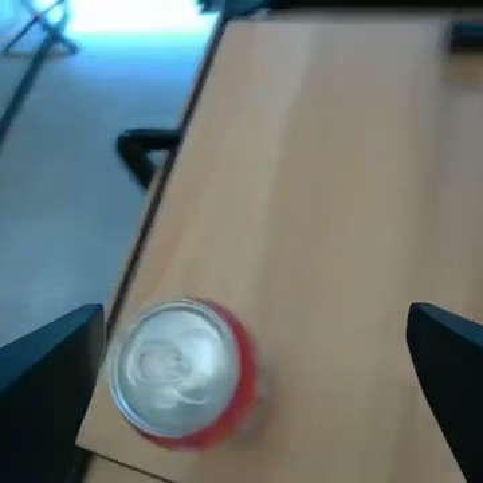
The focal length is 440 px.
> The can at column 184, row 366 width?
6.4 cm
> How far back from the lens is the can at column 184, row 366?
17.7 cm
